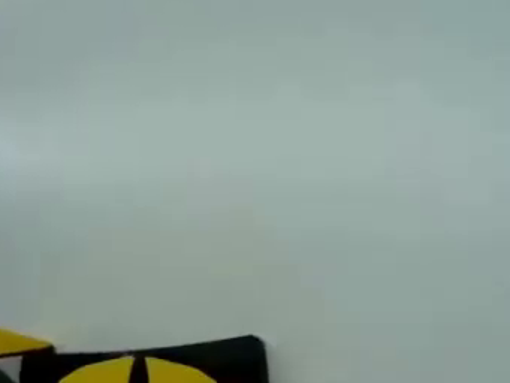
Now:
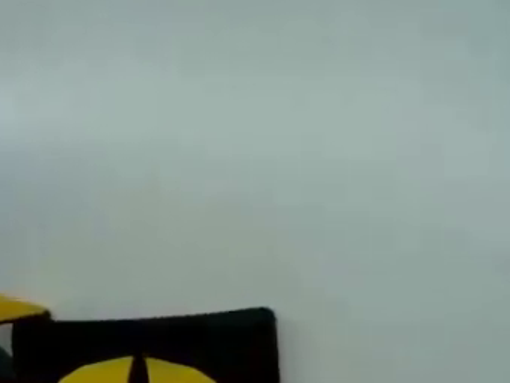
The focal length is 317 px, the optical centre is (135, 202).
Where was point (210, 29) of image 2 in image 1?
[194, 60]
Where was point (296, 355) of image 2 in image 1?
[290, 379]
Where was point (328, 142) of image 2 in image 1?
[311, 159]
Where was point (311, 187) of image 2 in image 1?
[297, 207]
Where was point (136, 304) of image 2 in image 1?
[132, 334]
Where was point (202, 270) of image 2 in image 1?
[193, 297]
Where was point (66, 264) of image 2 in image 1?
[68, 297]
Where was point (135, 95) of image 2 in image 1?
[127, 131]
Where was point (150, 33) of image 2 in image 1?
[140, 70]
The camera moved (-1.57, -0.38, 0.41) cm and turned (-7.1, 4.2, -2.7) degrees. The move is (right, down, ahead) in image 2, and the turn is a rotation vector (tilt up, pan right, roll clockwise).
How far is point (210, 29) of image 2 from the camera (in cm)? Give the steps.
In image 1: (194, 60)
Lens distortion: too large to triangulate
Estimated depth ≈ 15.7 cm
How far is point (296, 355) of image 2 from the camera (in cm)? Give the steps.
In image 1: (290, 379)
Lens distortion: too large to triangulate
Estimated depth ≈ 10.4 cm
